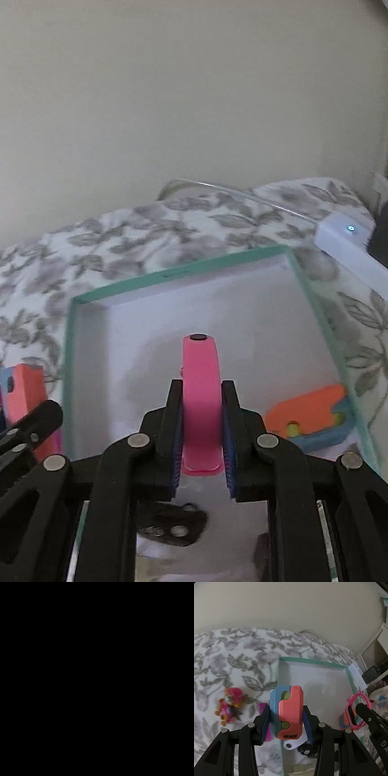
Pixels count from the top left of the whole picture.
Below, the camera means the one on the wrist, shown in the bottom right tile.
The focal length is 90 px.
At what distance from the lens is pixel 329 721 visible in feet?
0.64

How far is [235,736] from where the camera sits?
0.06 m

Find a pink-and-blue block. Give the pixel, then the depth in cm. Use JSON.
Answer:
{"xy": [288, 713], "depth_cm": 10.0}

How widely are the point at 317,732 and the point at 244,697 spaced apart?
0.17 meters

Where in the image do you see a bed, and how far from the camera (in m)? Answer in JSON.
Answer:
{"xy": [211, 665], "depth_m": 0.193}

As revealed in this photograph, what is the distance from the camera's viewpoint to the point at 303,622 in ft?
1.09

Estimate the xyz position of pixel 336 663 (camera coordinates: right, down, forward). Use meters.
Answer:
(0.142, -0.048, 0.262)

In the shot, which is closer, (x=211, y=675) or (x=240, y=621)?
(x=211, y=675)

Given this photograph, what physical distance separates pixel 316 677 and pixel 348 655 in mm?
267

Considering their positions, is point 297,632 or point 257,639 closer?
point 257,639

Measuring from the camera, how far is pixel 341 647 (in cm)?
38.3

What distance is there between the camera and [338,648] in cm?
37.0

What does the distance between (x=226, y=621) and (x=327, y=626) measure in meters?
0.45

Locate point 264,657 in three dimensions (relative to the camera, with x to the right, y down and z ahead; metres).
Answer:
(-0.072, -0.061, 0.245)

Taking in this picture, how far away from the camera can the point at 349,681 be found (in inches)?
10.17

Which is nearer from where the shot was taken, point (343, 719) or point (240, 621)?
point (343, 719)

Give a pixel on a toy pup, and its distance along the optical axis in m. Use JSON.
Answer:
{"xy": [229, 706], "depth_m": 0.144}

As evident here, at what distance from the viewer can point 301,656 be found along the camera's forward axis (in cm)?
27.8

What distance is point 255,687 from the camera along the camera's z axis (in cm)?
20.0

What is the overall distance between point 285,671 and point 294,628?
24.2cm
